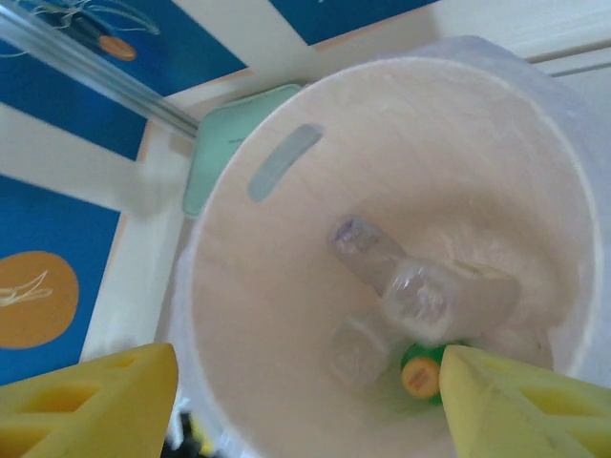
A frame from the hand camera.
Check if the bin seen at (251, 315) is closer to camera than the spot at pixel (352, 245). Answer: Yes.
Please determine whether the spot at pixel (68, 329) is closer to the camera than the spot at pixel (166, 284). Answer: Yes.
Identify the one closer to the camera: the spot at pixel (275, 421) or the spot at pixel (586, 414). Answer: The spot at pixel (586, 414).
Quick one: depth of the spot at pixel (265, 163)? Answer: 31.8 cm.
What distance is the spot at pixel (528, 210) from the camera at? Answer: 27.8 cm.
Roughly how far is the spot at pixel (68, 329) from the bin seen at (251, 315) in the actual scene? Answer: 52.2 cm.
